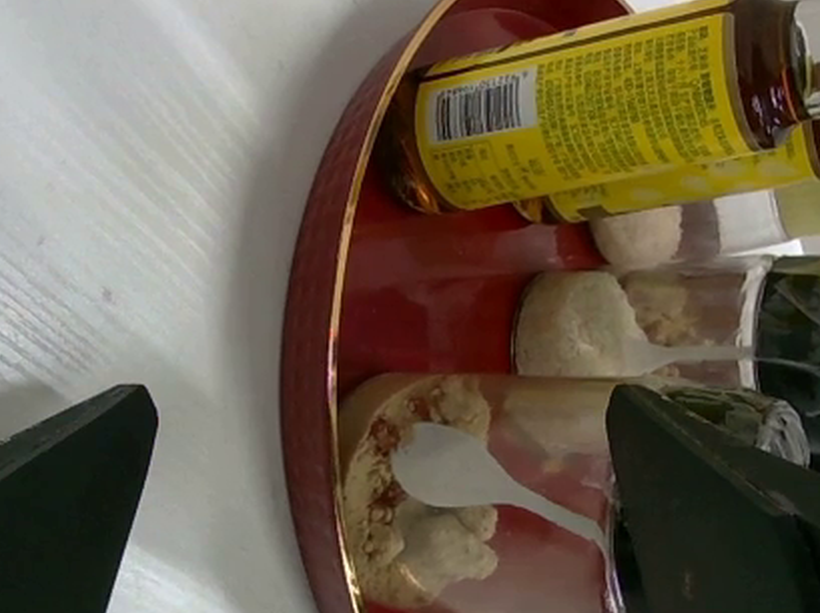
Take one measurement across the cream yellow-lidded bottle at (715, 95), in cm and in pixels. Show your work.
Physical span ≈ 3.5 cm
Endpoints: (694, 2), (730, 156)
Apparent span = √((730 - 694)² + (156 - 2)²) = 158 px
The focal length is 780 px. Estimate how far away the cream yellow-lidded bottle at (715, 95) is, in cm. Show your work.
Depth = focal length × physical span / apparent span = 780 × 3.5 / 158 = 17.3 cm
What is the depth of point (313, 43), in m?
0.217
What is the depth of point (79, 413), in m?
0.129
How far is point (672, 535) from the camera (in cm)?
11.3
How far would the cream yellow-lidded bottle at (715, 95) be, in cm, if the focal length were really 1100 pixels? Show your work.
Depth = focal length × physical span / apparent span = 1100 × 3.5 / 158 = 24.4 cm
